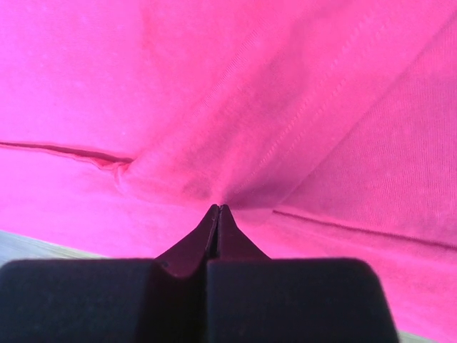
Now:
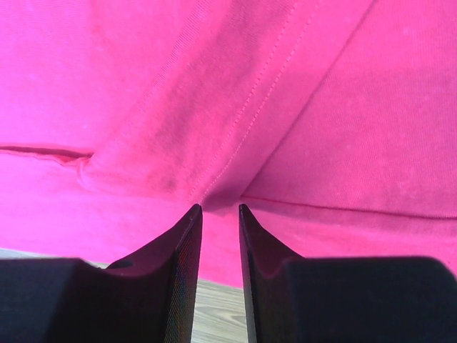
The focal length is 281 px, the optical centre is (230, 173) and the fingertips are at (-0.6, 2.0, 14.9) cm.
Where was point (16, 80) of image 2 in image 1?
[63, 86]
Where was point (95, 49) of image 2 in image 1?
[143, 63]
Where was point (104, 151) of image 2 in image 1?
[144, 160]
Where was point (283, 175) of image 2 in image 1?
[318, 195]
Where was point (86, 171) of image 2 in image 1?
[124, 177]
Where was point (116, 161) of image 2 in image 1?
[155, 171]
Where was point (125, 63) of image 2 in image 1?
[171, 78]
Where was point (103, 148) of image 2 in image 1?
[143, 157]
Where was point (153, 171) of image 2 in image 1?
[190, 182]
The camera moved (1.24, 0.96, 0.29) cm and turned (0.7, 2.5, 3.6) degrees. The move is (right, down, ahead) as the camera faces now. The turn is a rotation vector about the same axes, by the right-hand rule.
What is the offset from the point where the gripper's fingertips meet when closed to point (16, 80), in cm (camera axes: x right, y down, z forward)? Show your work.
In image 1: (63, 86)
Lens distortion: small
With the camera's turn undone = (63, 86) rotated by (-0.7, -2.5, -3.6) degrees = (41, 99)
Shift in x = 41 - 16 = 25 px
Pixels from centre = 41 - 230 = -189 px
Depth = (focal length · move right - pixels from centre · move ahead) / shift = (281 · 1.24 - (-189) · 0.29) / 25 = (348.44 - (-54.81)) / 25 = 403.25 / 25 = 16.1 cm
Right of the camera ≈ -12.4 cm
Down from the camera ≈ -5.4 cm
From the fingertips = (right, down, depth) - fingertips = (-12.4, -5.4, 16.1) - (-0.6, 2.0, 14.9) = (-11.8, -7.4, 1.2) cm
Between the fingers? no
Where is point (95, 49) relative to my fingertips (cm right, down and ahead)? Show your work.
In image 1: (143, 63)
Lens distortion: small
With the camera's turn undone = (143, 63) rotated by (-0.7, -2.5, -3.6) degrees = (123, 71)
Shift in x = 123 - 95 = 28 px
Pixels from centre = 123 - 230 = -107 px
Depth = (focal length · move right - pixels from centre · move ahead) / shift = (281 · 1.24 - (-107) · 0.29) / 28 = (348.44 - (-31.03)) / 28 = 379.47 / 28 = 13.6 cm
Right of the camera = (x - centre x) · depth / focal length = (95 - 230) · 13.6 / 281 = -6.5 cm
Down from the camera = (y - centre y) · depth / focal length = (49 - 173) · 13.6 / 281 = -6.0 cm
From the fingertips = (right, down, depth) - fingertips = (-6.5, -6.0, 13.6) - (-0.6, 2.0, 14.9) = (-5.9, -8.0, -1.3) cm
Between the fingers? no
